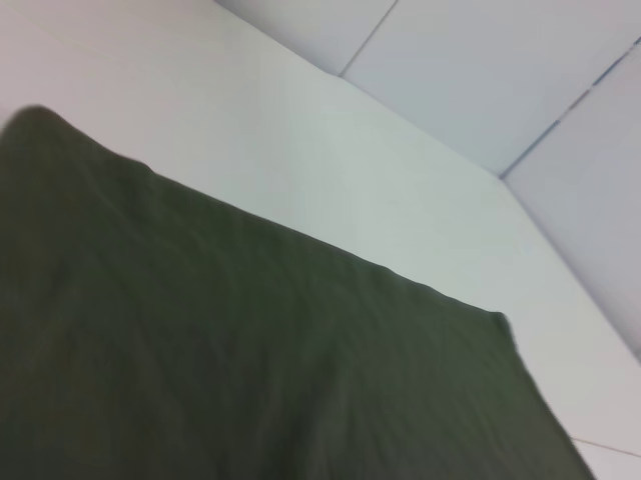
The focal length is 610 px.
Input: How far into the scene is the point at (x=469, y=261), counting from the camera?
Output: 67.3 cm or so.
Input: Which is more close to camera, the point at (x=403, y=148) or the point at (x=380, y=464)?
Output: The point at (x=380, y=464) is nearer.
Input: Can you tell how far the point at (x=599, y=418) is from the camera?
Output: The camera is 58.6 cm from the point at (x=599, y=418).
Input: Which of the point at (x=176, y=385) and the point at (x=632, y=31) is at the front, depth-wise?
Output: The point at (x=176, y=385), by the look of it.
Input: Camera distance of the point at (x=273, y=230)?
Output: Estimated at 45.0 cm.
